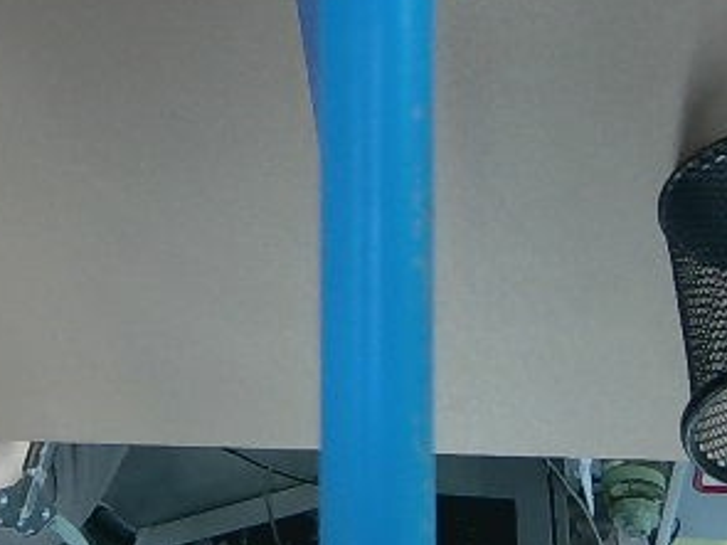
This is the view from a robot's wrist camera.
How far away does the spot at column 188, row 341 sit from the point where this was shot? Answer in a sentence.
The depth of the spot at column 188, row 341 is 53.1 cm.
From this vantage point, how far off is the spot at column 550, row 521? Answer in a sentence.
The range from the camera to the spot at column 550, row 521 is 165.2 cm.
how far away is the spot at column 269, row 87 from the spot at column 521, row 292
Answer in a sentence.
The distance separating the spot at column 521, row 292 and the spot at column 269, row 87 is roughly 15.1 cm.
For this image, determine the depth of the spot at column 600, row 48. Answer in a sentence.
In camera coordinates, the spot at column 600, row 48 has a depth of 37.7 cm.
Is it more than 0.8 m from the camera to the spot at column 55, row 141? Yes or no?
no
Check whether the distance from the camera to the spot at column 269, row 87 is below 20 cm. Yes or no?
no
